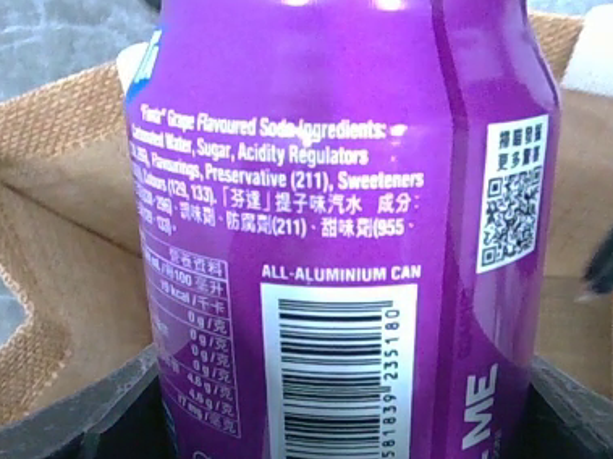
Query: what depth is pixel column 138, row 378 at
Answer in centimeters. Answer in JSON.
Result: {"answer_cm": 10.9}
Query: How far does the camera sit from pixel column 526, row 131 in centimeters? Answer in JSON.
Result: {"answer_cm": 7.6}
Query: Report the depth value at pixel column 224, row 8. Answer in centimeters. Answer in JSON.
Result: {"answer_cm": 7.4}
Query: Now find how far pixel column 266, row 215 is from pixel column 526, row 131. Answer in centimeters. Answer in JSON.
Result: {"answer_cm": 3.3}
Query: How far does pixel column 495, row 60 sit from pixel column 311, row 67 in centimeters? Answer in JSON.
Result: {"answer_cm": 2.2}
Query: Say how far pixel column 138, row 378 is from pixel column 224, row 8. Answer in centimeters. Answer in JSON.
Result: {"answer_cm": 6.4}
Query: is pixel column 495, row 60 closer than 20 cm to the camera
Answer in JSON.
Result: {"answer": true}
